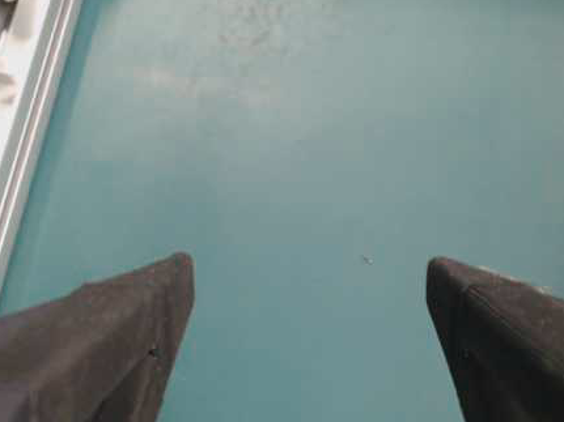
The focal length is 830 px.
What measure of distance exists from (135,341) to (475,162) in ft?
0.658

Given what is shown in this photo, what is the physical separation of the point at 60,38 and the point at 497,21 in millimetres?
168

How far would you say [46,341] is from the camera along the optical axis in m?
0.107

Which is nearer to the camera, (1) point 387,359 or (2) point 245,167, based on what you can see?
(1) point 387,359

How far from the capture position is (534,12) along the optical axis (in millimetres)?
333

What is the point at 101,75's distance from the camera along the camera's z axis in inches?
12.43

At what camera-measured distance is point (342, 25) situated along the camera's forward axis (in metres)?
0.328

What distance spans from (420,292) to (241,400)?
0.069 metres

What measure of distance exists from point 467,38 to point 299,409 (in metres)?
0.161

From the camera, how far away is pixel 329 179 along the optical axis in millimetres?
296

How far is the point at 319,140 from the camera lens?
30.4 centimetres

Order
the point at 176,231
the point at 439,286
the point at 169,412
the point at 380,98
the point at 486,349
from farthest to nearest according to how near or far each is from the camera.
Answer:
the point at 380,98, the point at 176,231, the point at 169,412, the point at 439,286, the point at 486,349

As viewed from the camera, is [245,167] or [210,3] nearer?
[245,167]

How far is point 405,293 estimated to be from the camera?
10.88 inches

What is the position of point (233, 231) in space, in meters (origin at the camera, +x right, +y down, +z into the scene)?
(-0.017, 0.007, 0.286)

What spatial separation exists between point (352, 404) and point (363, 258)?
51 mm

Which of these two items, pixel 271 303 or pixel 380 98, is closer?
pixel 271 303

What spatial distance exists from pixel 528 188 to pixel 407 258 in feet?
0.171

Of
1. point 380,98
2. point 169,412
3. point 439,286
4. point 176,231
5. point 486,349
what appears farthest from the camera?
point 380,98

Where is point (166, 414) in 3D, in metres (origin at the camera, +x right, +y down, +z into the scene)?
(-0.036, 0.063, 0.257)

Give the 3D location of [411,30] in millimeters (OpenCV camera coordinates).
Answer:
(51, -71, 328)

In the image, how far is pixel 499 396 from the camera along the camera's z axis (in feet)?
0.436

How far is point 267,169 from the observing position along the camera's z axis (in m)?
0.298
